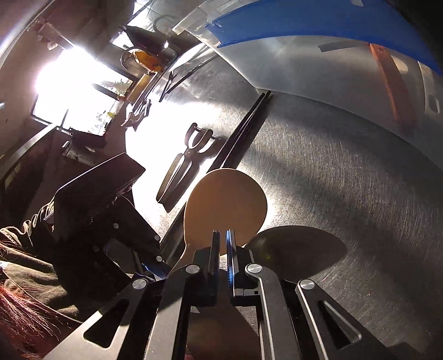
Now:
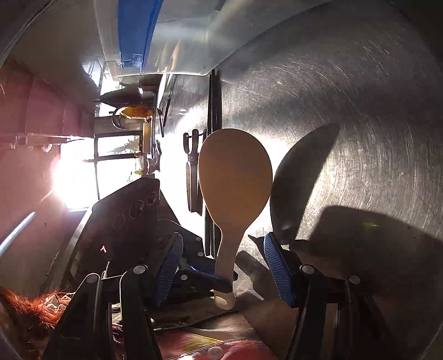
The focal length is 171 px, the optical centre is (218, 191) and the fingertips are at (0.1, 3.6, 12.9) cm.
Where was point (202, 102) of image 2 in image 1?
[234, 108]
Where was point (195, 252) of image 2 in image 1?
[153, 255]
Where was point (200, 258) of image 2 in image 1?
[155, 261]
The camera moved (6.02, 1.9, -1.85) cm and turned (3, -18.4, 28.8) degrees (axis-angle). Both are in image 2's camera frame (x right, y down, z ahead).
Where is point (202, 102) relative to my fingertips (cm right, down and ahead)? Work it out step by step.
Same point in image 1: (234, 108)
Lens distortion: large, but it has little effect on this depth
Corrected for the turn = (234, 108) rotated by (-3, 18.4, -28.8) degrees = (247, 104)
Disparity in x = 247 − 202 = 45 px
Pixels from centre = 247 − 218 = 29 px
Depth = (focal length × move right − pixels from centre × move ahead) / disparity = (171 × 6.02 − 29 × (-1.85)) / 45 = (1029.42 − (-53.65)) / 45 = 1083.07 / 45 = 24.1 cm
Right of the camera ≈ -2.5 cm
Down from the camera ≈ -14.1 cm
Offset = (right, down, depth) − fingertips = (-2.5, -14.1, 24.1) − (0.1, 3.6, 12.9) = (-2.6, -17.7, 11.2) cm
Between the fingers? no
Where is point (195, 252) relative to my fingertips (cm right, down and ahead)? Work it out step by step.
Same point in image 1: (153, 255)
Lens distortion: large, but it has little effect on this depth
Corrected for the turn = (153, 255) rotated by (-3, 18.4, -28.8) degrees = (248, 272)
Disparity in x = 248 − 195 = 53 px
Pixels from centre = 248 − 218 = 30 px
Depth = (focal length × move right − pixels from centre × move ahead) / disparity = (171 × 6.02 − 30 × (-1.85)) / 53 = (1029.42 − (-55.5)) / 53 = 1084.92 / 53 = 20.5 cm
Right of the camera ≈ -2.9 cm
Down from the camera ≈ 7.8 cm
Offset = (right, down, depth) − fingertips = (-2.9, 7.8, 20.5) − (0.1, 3.6, 12.9) = (-3.0, 4.2, 7.6) cm
Between the fingers? no
